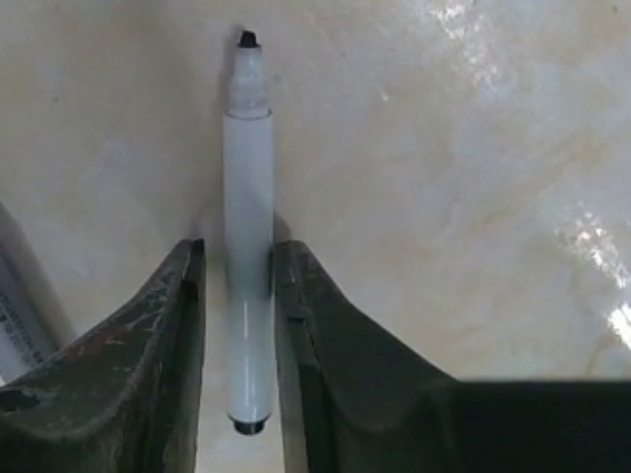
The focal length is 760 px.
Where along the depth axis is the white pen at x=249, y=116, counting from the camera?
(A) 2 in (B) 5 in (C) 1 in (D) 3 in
B

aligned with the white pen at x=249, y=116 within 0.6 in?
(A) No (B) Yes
A

